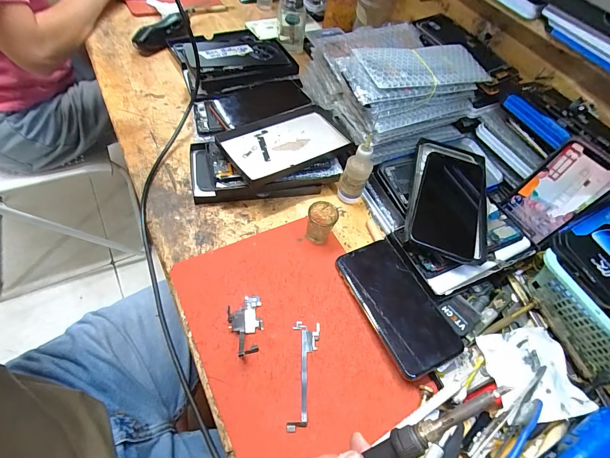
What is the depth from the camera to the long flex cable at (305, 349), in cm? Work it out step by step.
Edge pixels: (300, 321), (293, 432)
Real size across the line of sight ≈ 11.2 cm
Size in the image = √((300 − 293)² + (432 − 321)²) = 111 px
Focal length ≈ 320 px
Depth = focal length × real size / size in the image = 320 × 11.2 / 111 = 32.3 cm
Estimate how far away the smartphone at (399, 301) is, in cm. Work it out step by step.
Edge pixels: (363, 247), (438, 367)
Real size across the line of sight ≈ 16.0 cm
Size in the image = √((438 − 363)² + (367 − 247)²) = 142 px
Depth = focal length × real size / size in the image = 320 × 16.0 / 142 = 36.1 cm
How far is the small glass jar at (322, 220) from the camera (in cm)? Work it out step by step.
Edge pixels: (321, 200), (321, 244)
Real size across the line of sight ≈ 5.5 cm
Size in the image = 244 − 200 = 44 px
Depth = focal length × real size / size in the image = 320 × 5.5 / 44 = 40.0 cm
